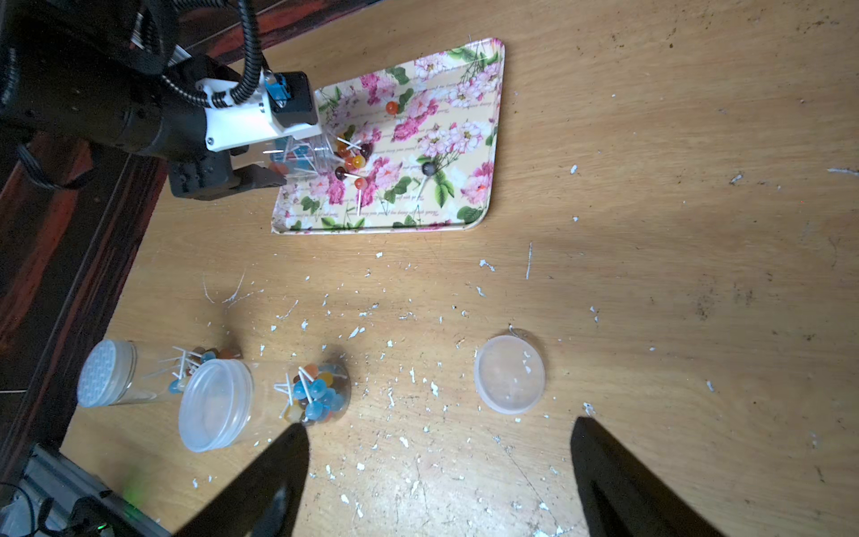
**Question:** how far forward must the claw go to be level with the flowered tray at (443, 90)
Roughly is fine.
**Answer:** 0.34 m or so.

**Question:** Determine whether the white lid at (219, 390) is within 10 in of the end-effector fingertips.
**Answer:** yep

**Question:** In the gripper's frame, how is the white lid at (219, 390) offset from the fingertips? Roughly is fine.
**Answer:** It's 0.15 m to the left, 0.08 m down and 0.09 m forward in the gripper's frame.

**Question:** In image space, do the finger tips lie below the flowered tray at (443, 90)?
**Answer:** Yep.

